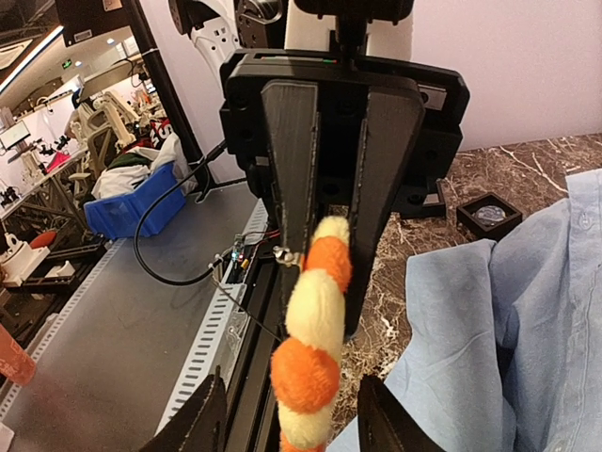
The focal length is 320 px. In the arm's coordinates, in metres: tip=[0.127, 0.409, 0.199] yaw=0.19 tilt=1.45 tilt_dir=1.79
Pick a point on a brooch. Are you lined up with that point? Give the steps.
Brooch: pixel (290, 257)
Going straight down, the gripper lands: below the image
Gap right in the image ≈ 0.009 m
Gap up in the image ≈ 0.016 m
Image right, in the arm's axes = (cos(yaw), sin(yaw)) = (cos(0.19), sin(0.19)) = (0.982, 0.189)
Image up, in the arm's axes = (-sin(yaw), cos(yaw)) = (-0.189, 0.982)
Move = gap right × image right + gap up × image up = 0.009 × (0.982, 0.189) + 0.016 × (-0.189, 0.982) = (0.006, 0.017) m
Target = tip + move = (0.127, 0.409) + (0.006, 0.017) = (0.133, 0.426) m
Length of the move = √(0.006² + 0.017²) = 0.018 m
Lined up (within 0.02 m)? 0.018 < 0.02, so yes
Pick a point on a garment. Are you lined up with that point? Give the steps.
Garment: pixel (527, 320)
Going straight down, the gripper lands: below the image
Gap right in the image ≈ 0.143 m
Gap up in the image ≈ 0.063 m
Image right, in the arm's axes = (cos(yaw), sin(yaw)) = (cos(0.19), sin(0.19)) = (0.982, 0.189)
Image up, in the arm's axes = (-sin(yaw), cos(yaw)) = (-0.189, 0.982)
Move = gap right × image right + gap up × image up = 0.143 × (0.982, 0.189) + 0.063 × (-0.189, 0.982) = (0.129, 0.089) m
Target = tip + move = (0.127, 0.409) + (0.129, 0.089) = (0.256, 0.498) m
Length of the move = √(0.129² + 0.089²) = 0.157 m
Lined up (within 0.02 m)? 0.157 ≥ 0.02, so no
